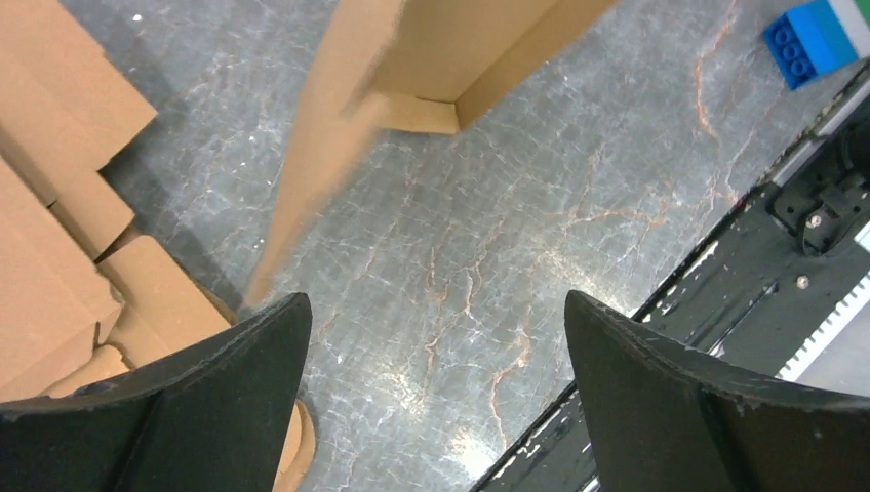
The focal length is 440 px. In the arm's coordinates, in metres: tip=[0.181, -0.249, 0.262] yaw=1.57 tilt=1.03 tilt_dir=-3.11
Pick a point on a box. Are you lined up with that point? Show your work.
Box: at (421, 60)
Going straight down, the gripper lands at: (453, 309)
Gap right in the image ~ -0.022 m
Gap up in the image ~ 0.194 m
Image right, in the arm's axes = (cos(yaw), sin(yaw)) = (cos(1.57), sin(1.57)) = (0.001, 1.000)
Image up, in the arm's axes = (-sin(yaw), cos(yaw)) = (-1.000, 0.001)
Move = gap right * image right + gap up * image up = -0.022 * (0.001, 1.000) + 0.194 * (-1.000, 0.001) = (-0.194, -0.022) m
New position = tip + move = (0.181, -0.249) + (-0.194, -0.022) = (-0.013, -0.271) m
Distance to move = sqrt((-0.194)**2 + (-0.022)**2) = 0.195 m
Lined up (within 0.02 m)? 0.195 >= 0.02, so no
